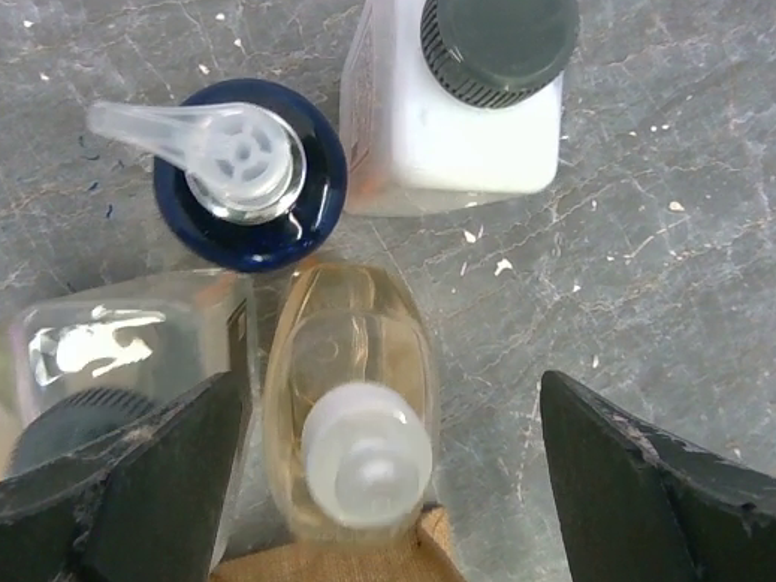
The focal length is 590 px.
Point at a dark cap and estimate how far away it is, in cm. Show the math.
Pixel: (501, 18)
Endpoints: (420, 29), (577, 29)
Apparent size = 577 − 420 = 157 px
Actual size ≈ 3.6 cm
Depth = focal length × actual size / apparent size = 590 × 3.6 / 157 = 13.5 cm
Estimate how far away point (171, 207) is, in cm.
16.0
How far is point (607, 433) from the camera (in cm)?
10.1
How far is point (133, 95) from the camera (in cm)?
27.9
